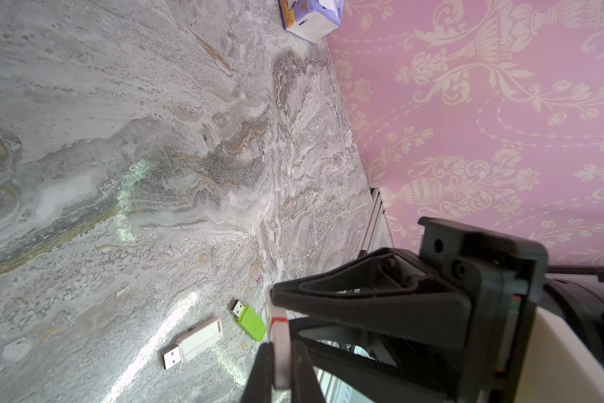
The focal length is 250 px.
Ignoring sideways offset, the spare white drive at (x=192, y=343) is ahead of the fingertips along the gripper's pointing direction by 7.4 cm.
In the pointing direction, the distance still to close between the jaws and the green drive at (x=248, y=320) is 11.9 cm.
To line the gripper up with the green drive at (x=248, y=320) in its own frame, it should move 3.5 cm to the left and 11.8 cm down.
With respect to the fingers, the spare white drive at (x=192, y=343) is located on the left.
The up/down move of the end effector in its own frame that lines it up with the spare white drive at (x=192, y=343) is 9.2 cm down.
